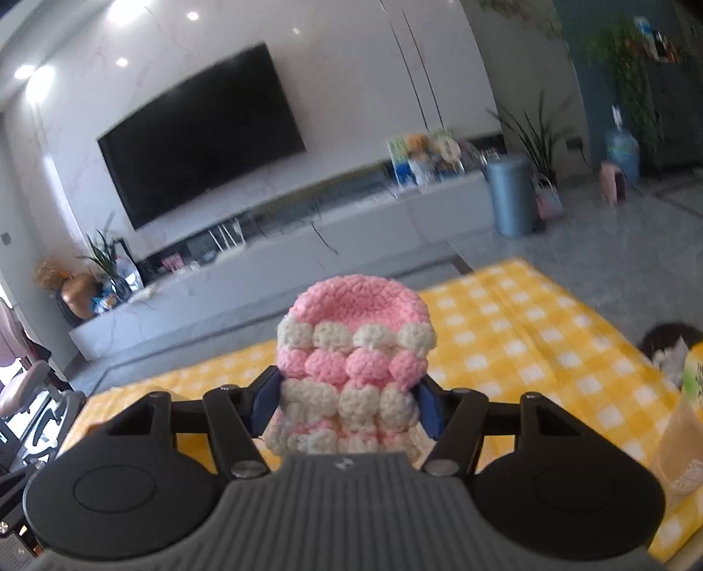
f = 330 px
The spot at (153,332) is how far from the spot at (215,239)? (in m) Best guess: 0.72 m.
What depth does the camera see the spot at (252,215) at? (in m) Estimated at 1.76 m.
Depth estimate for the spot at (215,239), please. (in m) About 1.78 m from the camera.
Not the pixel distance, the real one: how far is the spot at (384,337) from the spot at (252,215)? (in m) approx 1.79 m
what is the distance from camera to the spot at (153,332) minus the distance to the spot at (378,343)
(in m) By about 1.68 m.
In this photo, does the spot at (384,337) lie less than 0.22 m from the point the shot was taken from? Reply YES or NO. YES.
